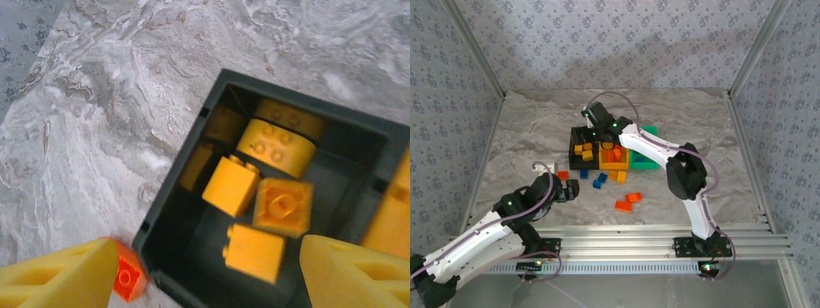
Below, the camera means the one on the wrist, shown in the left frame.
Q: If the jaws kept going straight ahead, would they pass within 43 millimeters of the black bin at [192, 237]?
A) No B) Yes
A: A)
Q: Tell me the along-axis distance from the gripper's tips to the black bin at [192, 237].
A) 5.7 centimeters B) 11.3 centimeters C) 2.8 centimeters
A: B)
